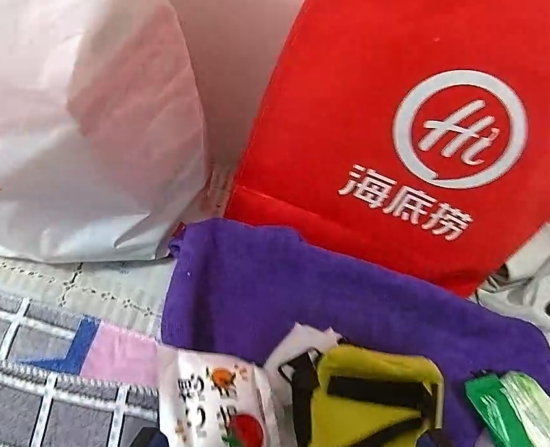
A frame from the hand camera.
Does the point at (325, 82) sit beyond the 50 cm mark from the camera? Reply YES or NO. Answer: NO
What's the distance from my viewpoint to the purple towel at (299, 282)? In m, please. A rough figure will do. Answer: ~0.28 m
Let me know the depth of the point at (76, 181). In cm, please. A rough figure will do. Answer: ~18 cm
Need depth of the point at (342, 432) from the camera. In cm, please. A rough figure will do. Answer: ~17 cm
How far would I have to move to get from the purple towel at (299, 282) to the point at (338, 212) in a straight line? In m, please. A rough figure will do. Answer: ~0.06 m
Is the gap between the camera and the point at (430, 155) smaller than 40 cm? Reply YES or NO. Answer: YES
